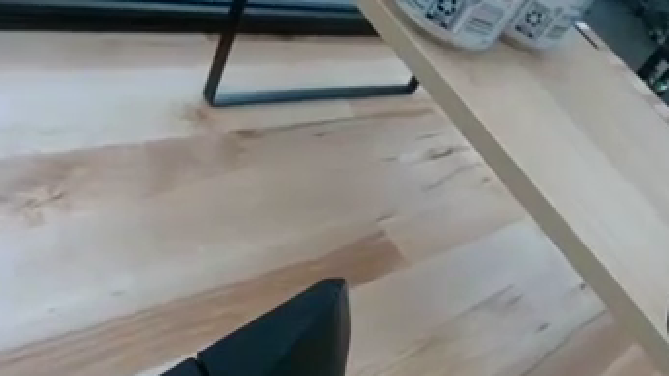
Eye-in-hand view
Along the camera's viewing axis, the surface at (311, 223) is 41 centimeters out.
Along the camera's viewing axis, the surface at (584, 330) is 44 centimeters out.
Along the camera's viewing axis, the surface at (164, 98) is 44 centimeters out.
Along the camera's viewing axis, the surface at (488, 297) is 43 centimeters out.
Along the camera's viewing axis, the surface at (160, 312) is 33 centimeters out.
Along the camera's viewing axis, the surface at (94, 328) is 31 centimeters out.
